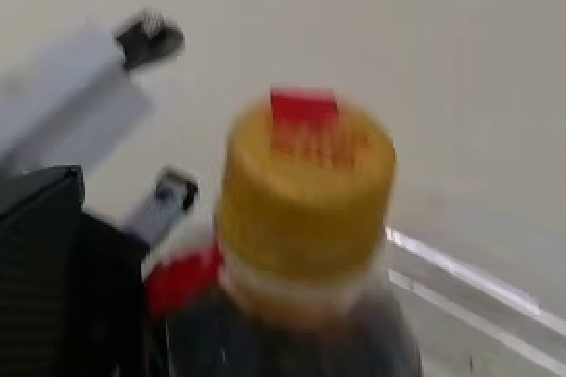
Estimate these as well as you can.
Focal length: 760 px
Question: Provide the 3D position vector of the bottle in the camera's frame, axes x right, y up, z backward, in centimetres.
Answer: (0.4, -4.2, -14.4)

